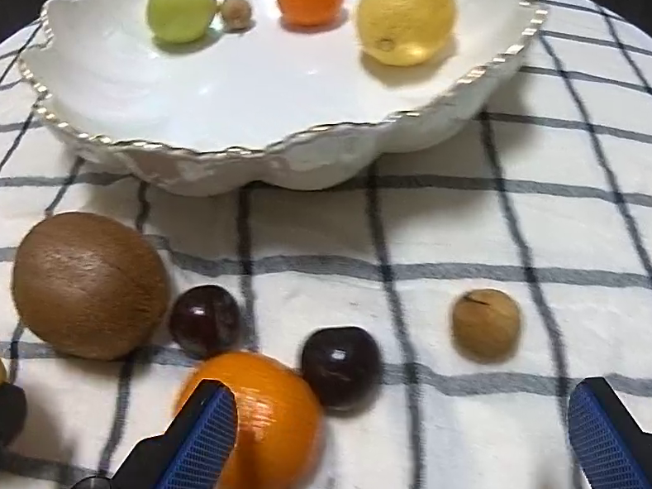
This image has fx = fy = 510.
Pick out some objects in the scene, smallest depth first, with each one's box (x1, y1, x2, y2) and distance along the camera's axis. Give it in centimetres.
- brown kiwi: [12, 212, 170, 360]; 15.0 cm
- dark red cherry: [298, 327, 382, 410]; 16.4 cm
- dark red cherry: [169, 284, 241, 359]; 16.8 cm

